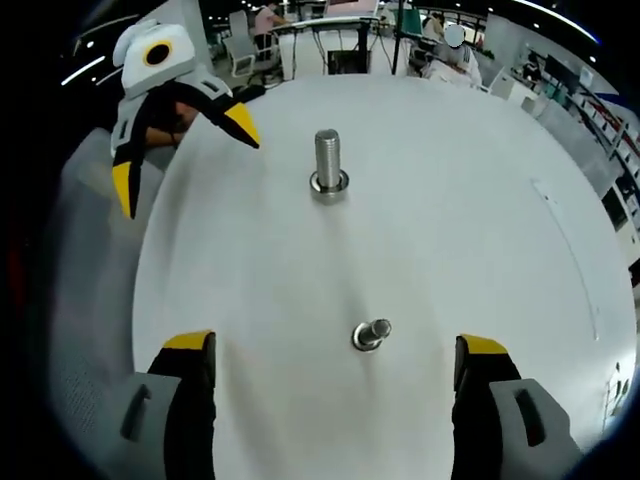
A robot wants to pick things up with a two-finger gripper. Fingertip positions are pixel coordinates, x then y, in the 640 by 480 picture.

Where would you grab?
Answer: [[303, 167], [352, 164]]

